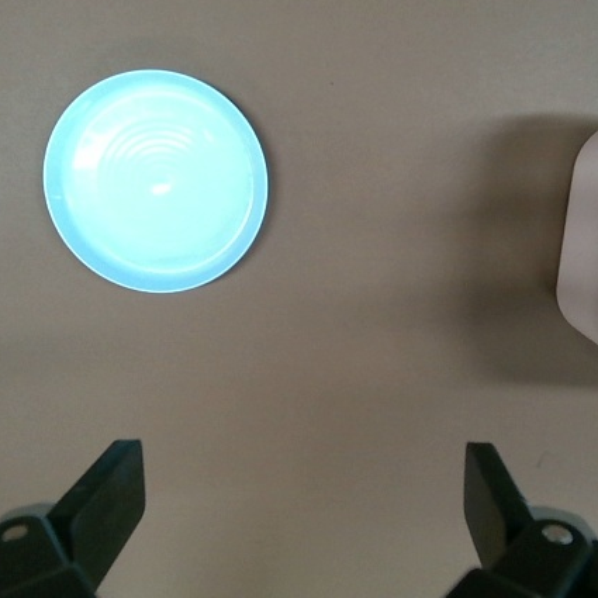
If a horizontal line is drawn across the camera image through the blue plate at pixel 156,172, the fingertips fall below it.
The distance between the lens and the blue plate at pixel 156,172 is 18.4 inches.
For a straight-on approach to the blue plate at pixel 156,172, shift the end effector 5.7 inches left and 4.6 inches up.
